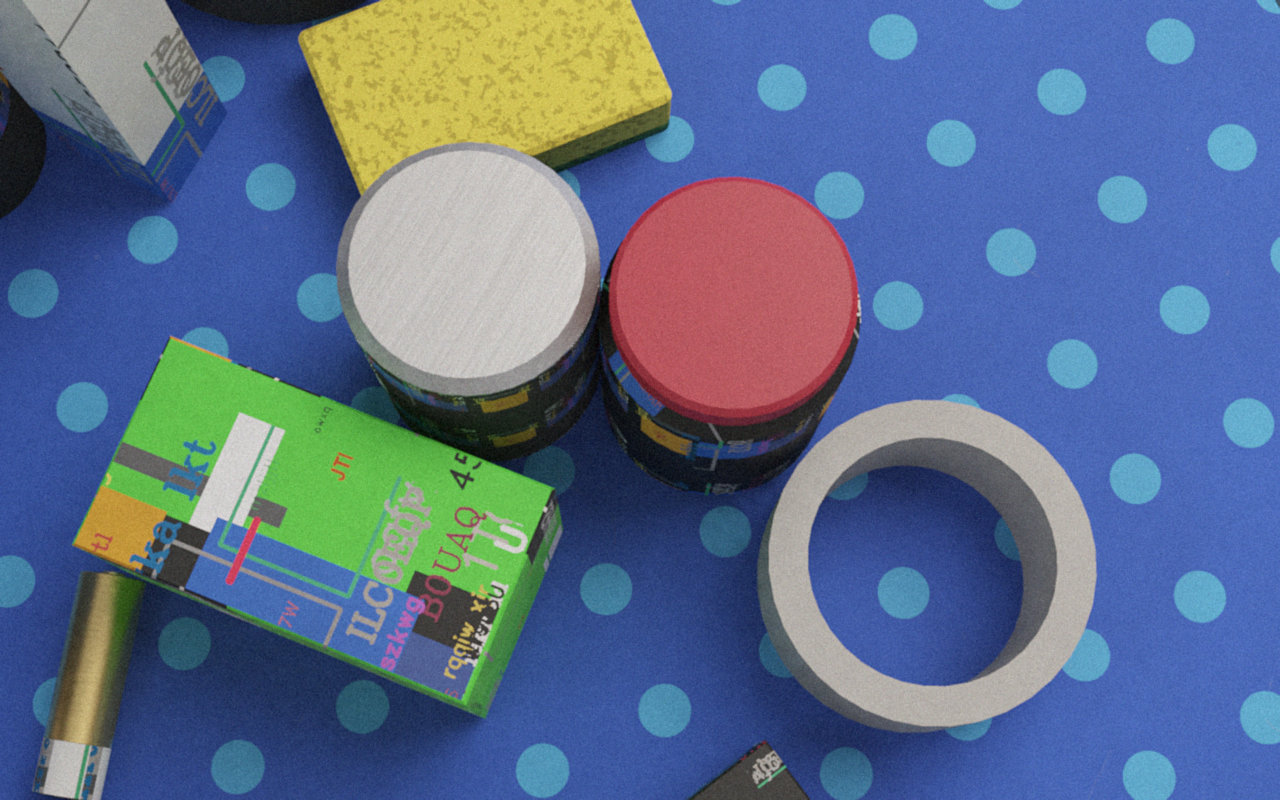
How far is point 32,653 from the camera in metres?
0.602

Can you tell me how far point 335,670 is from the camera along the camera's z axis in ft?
1.975

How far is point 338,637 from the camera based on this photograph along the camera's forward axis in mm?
522

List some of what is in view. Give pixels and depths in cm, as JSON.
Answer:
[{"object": "sponge", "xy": [487, 79], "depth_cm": 61.5}]

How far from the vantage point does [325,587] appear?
20.68 inches

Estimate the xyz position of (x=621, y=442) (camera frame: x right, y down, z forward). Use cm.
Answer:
(-0.6, 1.4, 60.4)

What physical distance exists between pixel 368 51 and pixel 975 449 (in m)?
0.238

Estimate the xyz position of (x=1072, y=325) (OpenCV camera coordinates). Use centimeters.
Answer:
(14.7, -2.5, 63.0)

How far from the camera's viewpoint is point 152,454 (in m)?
0.533

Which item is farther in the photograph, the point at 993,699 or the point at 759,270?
the point at 993,699

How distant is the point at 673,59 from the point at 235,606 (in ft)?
0.821

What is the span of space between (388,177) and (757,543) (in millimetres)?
179

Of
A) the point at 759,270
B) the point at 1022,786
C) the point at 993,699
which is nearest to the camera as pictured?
the point at 759,270

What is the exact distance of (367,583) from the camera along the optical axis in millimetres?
526

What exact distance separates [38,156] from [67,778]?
8.25 inches

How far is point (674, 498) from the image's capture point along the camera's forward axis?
61.5cm

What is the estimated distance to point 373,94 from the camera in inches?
24.15

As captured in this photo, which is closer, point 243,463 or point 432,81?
point 243,463
